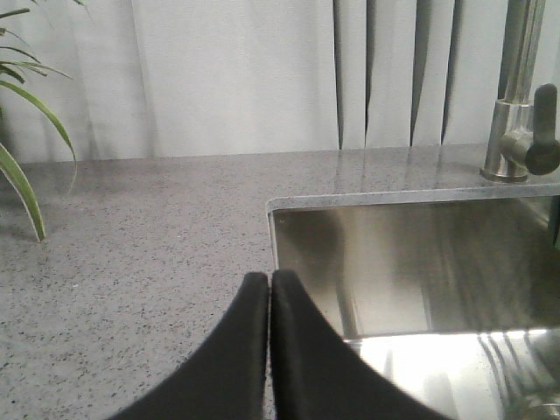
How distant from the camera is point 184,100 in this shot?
61.5cm

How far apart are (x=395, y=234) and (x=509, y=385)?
206 mm

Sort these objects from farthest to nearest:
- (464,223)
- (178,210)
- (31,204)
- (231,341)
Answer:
(464,223) > (178,210) > (31,204) > (231,341)

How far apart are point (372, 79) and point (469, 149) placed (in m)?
0.18

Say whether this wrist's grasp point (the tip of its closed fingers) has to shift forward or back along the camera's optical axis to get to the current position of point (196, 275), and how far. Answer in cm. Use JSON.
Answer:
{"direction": "forward", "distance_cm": 22.5}

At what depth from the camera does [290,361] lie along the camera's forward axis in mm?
75

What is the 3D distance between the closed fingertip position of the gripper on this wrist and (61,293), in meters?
0.27

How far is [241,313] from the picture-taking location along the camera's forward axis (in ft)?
0.30

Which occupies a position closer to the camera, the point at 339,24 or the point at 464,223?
the point at 464,223

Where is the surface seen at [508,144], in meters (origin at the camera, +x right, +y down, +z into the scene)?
(0.268, -0.051, 0.488)

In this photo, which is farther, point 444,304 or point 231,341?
point 444,304

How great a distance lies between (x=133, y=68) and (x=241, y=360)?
0.59 metres

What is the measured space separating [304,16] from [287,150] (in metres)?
0.19

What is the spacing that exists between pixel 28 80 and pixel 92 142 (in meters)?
0.11

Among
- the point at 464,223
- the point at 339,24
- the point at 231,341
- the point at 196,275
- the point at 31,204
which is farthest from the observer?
the point at 339,24

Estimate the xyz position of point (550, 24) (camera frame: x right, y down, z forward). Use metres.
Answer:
(0.385, -0.226, 0.595)

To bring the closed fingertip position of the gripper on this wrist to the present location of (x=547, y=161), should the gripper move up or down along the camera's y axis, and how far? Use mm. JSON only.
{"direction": "up", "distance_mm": 60}

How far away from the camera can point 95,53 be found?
0.59 meters

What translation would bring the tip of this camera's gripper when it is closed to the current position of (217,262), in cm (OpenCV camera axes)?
(-4.4, 3.1, 24.2)

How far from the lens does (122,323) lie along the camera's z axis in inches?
11.57

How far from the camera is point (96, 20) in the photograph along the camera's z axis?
1.874 ft

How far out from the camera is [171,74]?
60.0 centimetres

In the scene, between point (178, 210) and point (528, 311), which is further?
point (528, 311)

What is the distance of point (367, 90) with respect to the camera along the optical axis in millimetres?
627

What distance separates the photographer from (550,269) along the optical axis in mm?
539

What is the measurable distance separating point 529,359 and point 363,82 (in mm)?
410

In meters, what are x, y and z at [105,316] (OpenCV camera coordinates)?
(-0.114, 0.088, 0.302)
